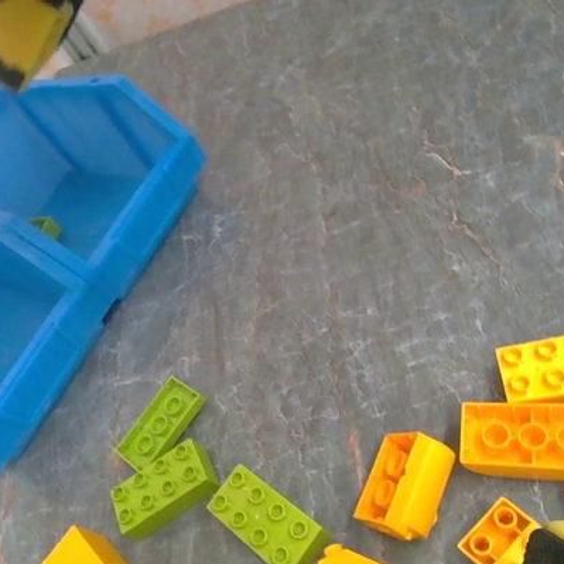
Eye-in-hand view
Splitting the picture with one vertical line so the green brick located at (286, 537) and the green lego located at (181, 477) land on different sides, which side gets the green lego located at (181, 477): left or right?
Left.
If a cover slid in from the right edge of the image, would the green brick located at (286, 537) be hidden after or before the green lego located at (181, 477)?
Before.
